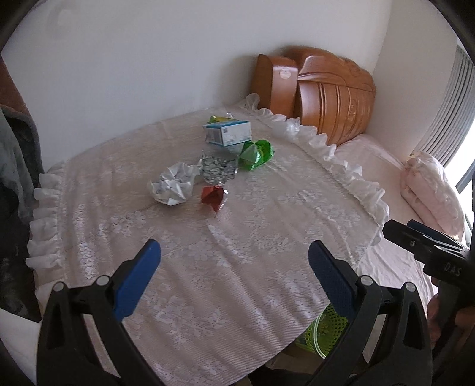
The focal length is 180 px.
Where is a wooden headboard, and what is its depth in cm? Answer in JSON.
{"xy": [317, 86], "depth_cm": 61.0}
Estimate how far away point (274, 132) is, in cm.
45.7
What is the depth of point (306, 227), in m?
0.29
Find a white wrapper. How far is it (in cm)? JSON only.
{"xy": [174, 188], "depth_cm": 26.2}
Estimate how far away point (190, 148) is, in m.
0.40
